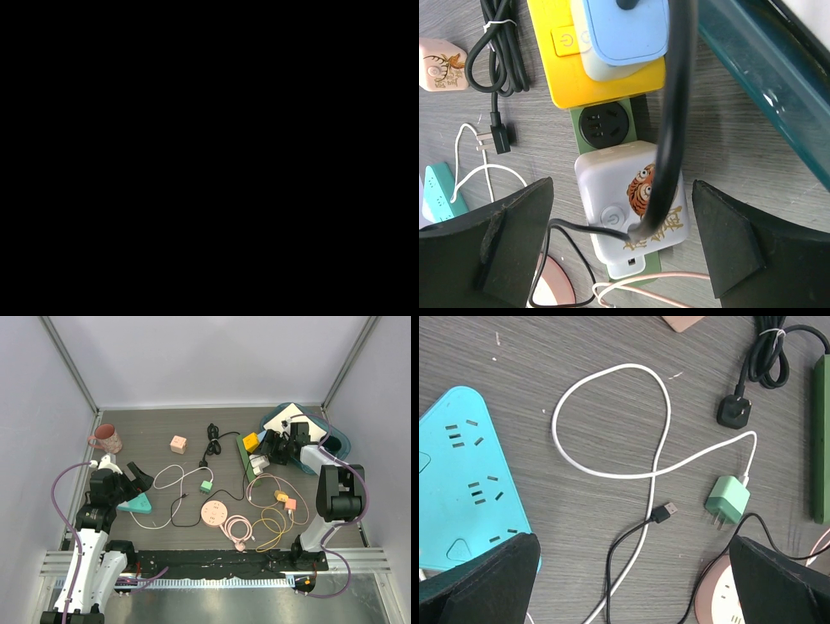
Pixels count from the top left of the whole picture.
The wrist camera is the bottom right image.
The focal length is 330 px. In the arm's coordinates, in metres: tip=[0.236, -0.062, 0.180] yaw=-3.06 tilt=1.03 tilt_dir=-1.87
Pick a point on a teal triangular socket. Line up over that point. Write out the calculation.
Teal triangular socket: at (446, 488)
Where the gripper would land: (535, 526)
Offset right in the picture ~ -0.070 m
Offset up in the picture ~ 0.028 m
Picture right, in the arm's axes = (cos(yaw), sin(yaw)) = (cos(-3.06), sin(-3.06)) = (-0.997, -0.082)
Picture up, in the arm's axes = (-sin(yaw), cos(yaw)) = (0.082, -0.997)
Move = offset right * picture right + offset up * picture up = -0.070 * (-0.997, -0.082) + 0.028 * (0.082, -0.997) = (0.072, -0.022) m
New position = tip + move = (0.236, -0.062) + (0.072, -0.022) = (0.308, -0.084) m
Length of the move = sqrt(0.072**2 + (-0.022)**2) = 0.075 m
Already lined up (within 0.02 m)? 0.075 >= 0.02, so no
